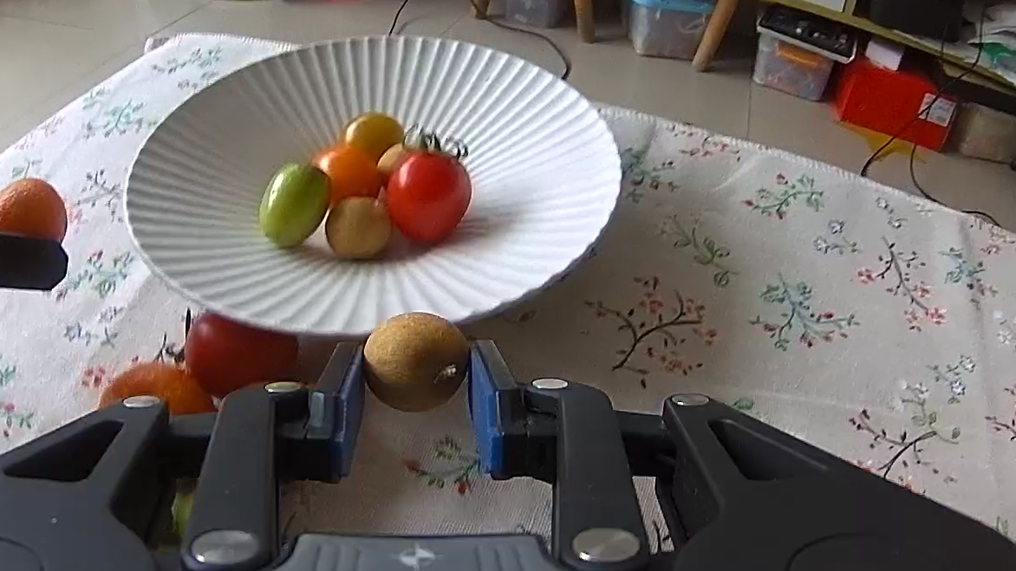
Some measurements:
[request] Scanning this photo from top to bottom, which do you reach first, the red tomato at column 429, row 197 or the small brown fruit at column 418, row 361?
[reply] the red tomato
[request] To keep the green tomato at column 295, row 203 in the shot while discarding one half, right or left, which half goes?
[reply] right
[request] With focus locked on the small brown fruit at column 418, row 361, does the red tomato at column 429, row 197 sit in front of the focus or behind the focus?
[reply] behind the focus
